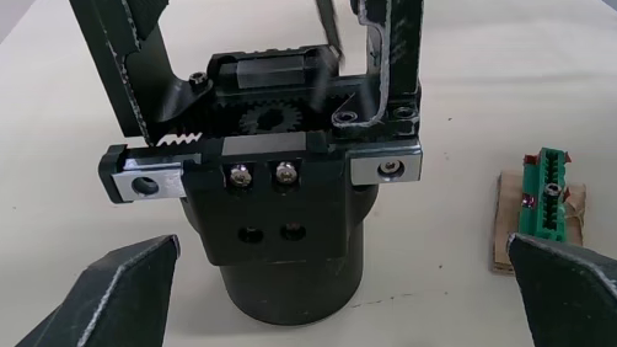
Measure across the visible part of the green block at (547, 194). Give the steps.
Actual size ≈ 1.3 cm
Endpoints: (523, 193), (564, 195)
Apparent size = √((564 - 523)² + (195 - 193)²) = 41 px
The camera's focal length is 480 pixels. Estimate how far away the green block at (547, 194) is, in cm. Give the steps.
Depth = focal length · actual size / apparent size = 480 · 1.3 / 41 = 15.2 cm
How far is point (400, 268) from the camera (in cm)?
15.9
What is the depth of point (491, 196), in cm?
18.1
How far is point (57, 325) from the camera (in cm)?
6.4
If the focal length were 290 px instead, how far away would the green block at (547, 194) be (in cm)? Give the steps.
Depth = focal length · actual size / apparent size = 290 · 1.3 / 41 = 9.2 cm
